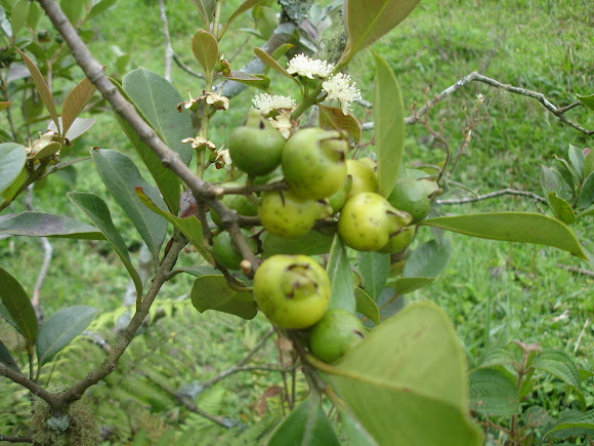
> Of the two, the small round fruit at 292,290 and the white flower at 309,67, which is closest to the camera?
The small round fruit is closer to the camera.
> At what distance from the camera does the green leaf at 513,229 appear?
0.273 meters.
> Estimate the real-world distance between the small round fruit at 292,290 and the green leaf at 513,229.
Approximately 0.102 meters.
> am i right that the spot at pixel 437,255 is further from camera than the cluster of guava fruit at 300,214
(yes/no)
yes
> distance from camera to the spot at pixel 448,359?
0.198 meters from the camera.
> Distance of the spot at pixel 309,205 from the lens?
Looks like 0.252 meters.
